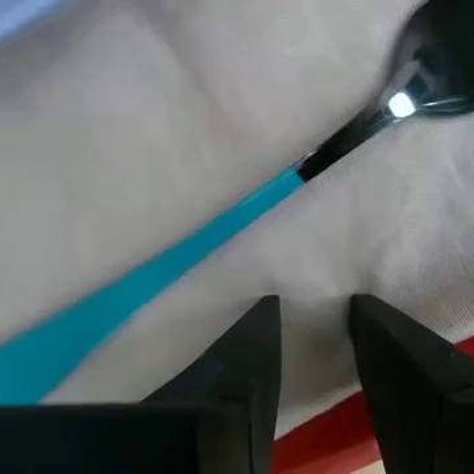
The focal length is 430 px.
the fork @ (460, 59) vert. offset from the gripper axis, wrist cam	up 2 in
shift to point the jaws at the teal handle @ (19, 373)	left 3 in, then down 0 in
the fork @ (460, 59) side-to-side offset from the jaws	right 1 in
